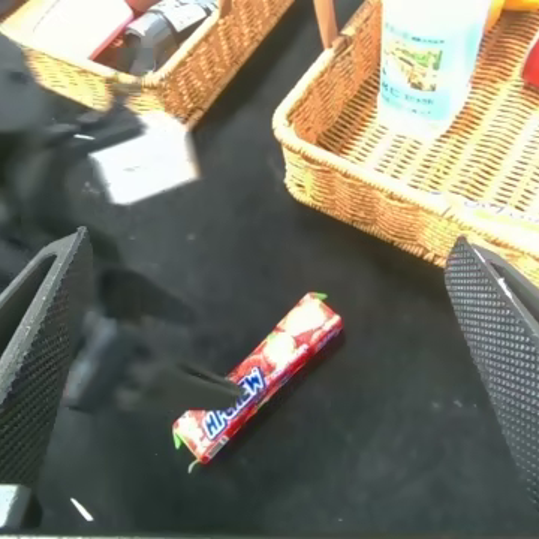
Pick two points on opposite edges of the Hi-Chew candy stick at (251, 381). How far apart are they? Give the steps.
Actual span ≈ 12.4 cm
Edges: (187, 445), (327, 307)
Apparent span = √((327 - 187)² + (445 - 307)²) = 197 px
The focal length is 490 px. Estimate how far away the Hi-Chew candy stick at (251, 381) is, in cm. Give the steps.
Depth = focal length · actual span / apparent span = 490 · 12.4 / 197 = 30.8 cm
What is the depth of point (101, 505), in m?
0.32
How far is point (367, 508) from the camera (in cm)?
27.8
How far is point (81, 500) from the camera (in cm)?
32.0
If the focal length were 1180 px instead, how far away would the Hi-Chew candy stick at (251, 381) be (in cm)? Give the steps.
Depth = focal length · actual span / apparent span = 1180 · 12.4 / 197 = 74.3 cm
